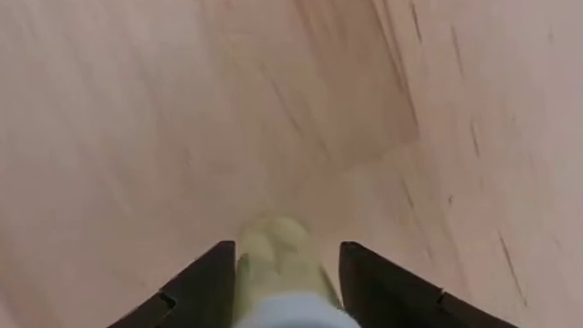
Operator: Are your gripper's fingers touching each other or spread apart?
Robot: They are spread apart, with a gap between their tips.
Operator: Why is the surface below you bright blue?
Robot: It isn't blue; it's a light, wood-like tan.
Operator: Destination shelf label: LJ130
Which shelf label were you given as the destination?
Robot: The destination shelf label is LJ130.
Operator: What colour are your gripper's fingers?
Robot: My gripper's fingers are black.
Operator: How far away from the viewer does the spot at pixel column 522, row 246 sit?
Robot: 5 inches.
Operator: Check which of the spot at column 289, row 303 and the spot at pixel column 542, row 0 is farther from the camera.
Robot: The spot at pixel column 542, row 0.
